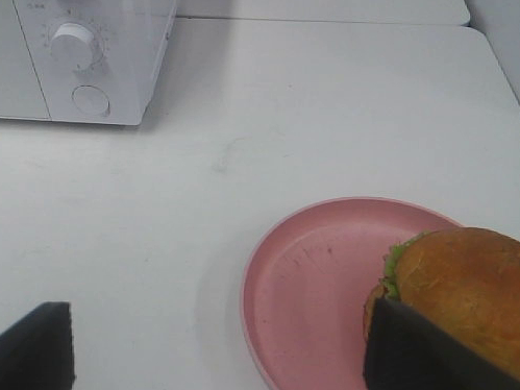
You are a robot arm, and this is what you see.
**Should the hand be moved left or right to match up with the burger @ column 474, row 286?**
Going by the photo, right.

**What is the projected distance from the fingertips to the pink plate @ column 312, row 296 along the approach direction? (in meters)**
About 0.253 meters.

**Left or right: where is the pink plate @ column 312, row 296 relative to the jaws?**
Should be right.

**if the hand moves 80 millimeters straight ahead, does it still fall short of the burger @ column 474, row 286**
yes

